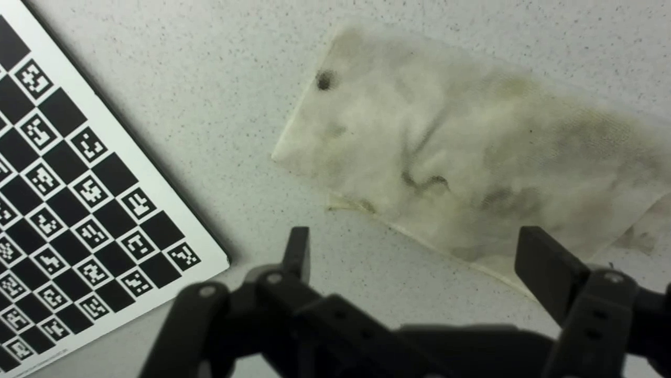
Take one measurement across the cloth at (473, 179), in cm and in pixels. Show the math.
Actual size ~ 16.5 cm
Edge pixels: (447, 253), (515, 66)
Size in the image = sqrt((515 - 447)**2 + (253 - 66)**2) = 199 px
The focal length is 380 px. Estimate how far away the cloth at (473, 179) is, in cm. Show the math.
Distance from the camera = focal length * actual size / size in the image = 380 * 16.5 / 199 = 31.5 cm
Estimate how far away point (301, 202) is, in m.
0.342
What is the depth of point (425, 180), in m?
0.323
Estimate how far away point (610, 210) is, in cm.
32.1
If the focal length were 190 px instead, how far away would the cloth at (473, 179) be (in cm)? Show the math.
Distance from the camera = focal length * actual size / size in the image = 190 * 16.5 / 199 = 15.8 cm
